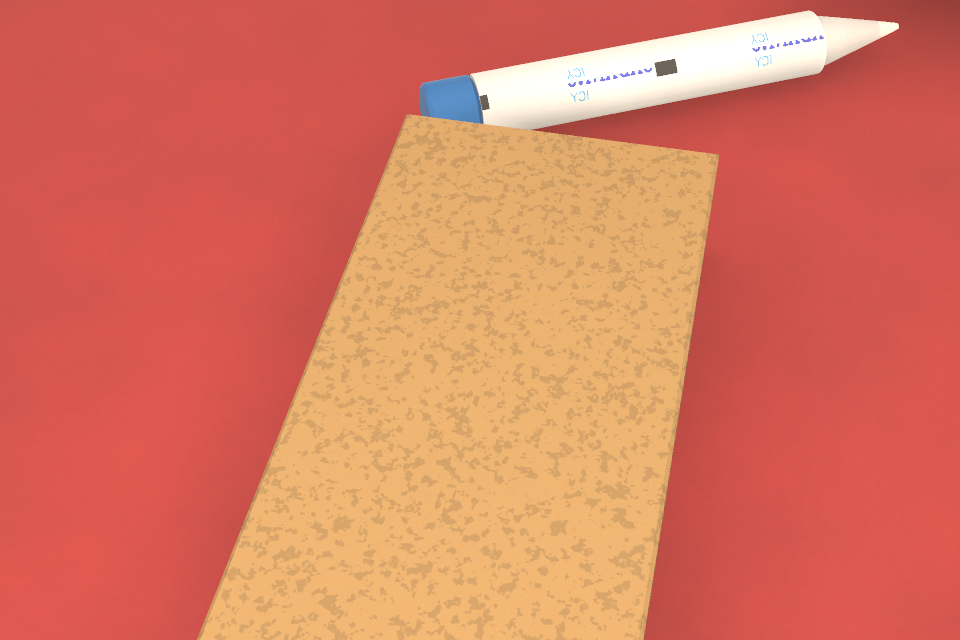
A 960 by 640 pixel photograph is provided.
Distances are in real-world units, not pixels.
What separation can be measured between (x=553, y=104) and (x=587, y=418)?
0.117 m

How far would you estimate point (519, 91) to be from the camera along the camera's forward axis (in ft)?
1.112

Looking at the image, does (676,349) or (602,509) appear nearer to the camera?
(602,509)

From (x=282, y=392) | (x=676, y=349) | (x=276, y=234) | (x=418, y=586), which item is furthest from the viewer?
(x=276, y=234)

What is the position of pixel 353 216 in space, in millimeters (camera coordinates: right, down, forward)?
(-32, -26, 332)

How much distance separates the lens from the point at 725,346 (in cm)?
30.1

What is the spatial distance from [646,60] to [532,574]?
0.540 ft

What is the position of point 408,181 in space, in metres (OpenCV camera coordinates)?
(-0.016, -0.031, 0.295)

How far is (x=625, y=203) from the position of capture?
0.947 ft

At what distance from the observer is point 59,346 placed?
0.306 m

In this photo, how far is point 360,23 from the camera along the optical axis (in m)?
0.385

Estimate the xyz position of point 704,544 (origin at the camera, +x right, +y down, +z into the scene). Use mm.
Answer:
(45, 45, 267)

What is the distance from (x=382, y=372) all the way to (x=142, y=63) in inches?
6.37

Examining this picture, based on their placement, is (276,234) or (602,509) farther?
(276,234)

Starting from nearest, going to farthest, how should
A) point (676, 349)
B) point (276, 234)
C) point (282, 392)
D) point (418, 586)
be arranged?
1. point (418, 586)
2. point (676, 349)
3. point (282, 392)
4. point (276, 234)

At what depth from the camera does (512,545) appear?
0.232 m

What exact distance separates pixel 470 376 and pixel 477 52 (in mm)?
146

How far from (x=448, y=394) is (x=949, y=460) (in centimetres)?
10.9

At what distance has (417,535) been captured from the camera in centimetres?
23.4

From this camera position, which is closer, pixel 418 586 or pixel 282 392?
pixel 418 586

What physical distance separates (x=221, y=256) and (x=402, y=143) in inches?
2.19

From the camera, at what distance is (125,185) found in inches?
13.44

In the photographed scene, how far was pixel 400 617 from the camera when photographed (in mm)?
224
